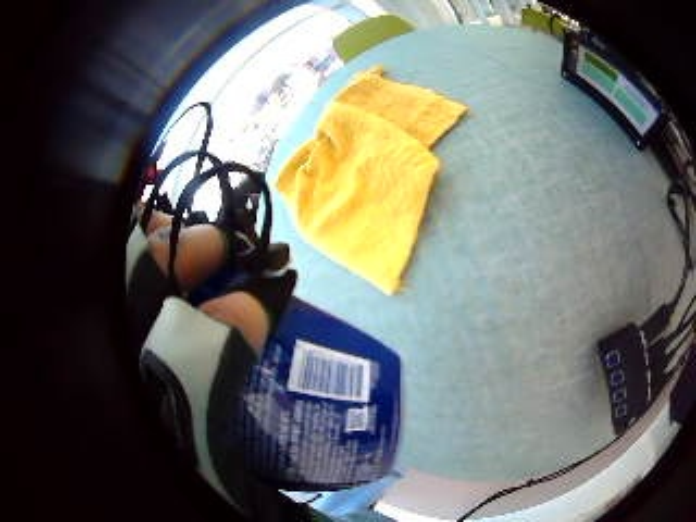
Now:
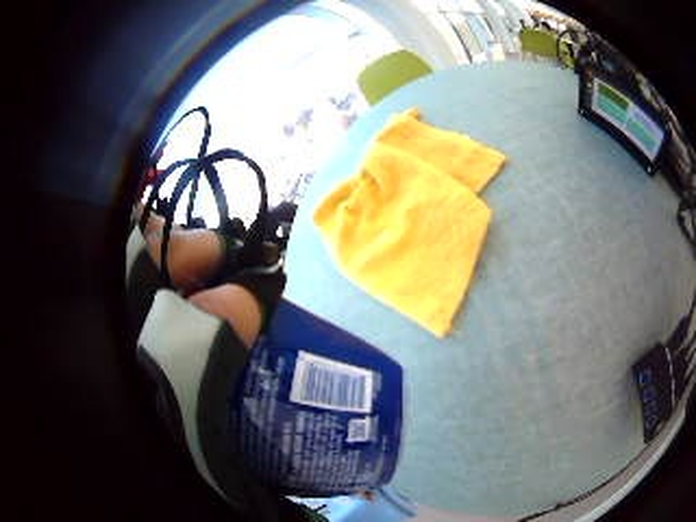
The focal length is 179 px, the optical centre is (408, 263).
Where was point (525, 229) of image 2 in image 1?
[479, 183]
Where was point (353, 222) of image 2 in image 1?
[310, 185]
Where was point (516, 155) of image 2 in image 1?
[480, 108]
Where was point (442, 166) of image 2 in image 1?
[396, 121]
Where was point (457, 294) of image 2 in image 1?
[405, 250]
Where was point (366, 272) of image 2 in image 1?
[323, 235]
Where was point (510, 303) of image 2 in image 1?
[458, 260]
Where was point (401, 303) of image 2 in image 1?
[353, 260]
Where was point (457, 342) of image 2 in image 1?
[406, 299]
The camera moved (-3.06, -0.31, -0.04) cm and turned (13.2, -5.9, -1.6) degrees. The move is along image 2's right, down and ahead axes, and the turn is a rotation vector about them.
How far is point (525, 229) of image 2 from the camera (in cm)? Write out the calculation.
Match in image 1: (479, 183)
Lens distortion: too large to triangulate
Depth by eye ≈ 13.3 cm
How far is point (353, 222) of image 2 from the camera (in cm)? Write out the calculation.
Match in image 1: (310, 185)
Lens distortion: too large to triangulate
Depth by eye ≈ 22.6 cm
